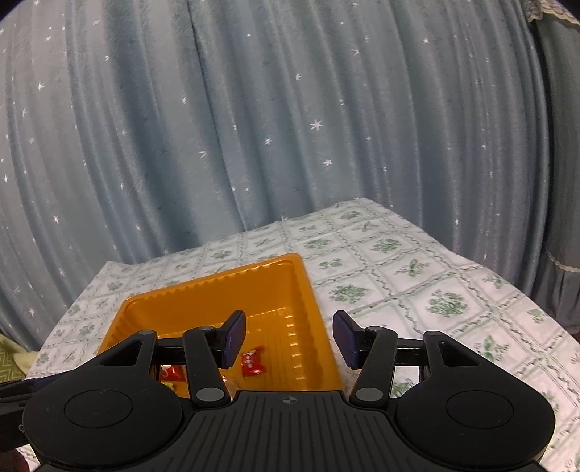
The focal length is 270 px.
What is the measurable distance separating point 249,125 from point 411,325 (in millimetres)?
597

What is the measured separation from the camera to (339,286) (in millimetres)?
389

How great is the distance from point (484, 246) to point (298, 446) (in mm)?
1292

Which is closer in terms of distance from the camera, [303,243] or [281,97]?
[303,243]

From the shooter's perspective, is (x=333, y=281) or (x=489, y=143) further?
(x=489, y=143)

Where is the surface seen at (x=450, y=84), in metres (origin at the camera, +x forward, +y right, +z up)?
(0.603, 0.492, 0.508)

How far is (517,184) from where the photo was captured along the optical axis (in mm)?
795

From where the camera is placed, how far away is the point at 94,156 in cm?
58.2

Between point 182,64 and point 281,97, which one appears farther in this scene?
point 281,97

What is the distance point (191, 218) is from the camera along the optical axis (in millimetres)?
699

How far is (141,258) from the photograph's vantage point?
72.5 cm

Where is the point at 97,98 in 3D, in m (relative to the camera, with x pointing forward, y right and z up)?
(0.510, -0.522, 0.413)

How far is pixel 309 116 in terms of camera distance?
0.627m

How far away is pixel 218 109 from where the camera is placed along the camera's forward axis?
0.580 metres

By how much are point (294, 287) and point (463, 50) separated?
1.002 metres

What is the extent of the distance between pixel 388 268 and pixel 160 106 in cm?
62.0

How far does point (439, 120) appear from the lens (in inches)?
25.21

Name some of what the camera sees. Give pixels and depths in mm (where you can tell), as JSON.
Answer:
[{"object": "tray", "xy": [305, 290], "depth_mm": 287}, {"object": "yellow-green cloth", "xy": [14, 358]}, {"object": "small red candy", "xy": [252, 361], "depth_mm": 278}]
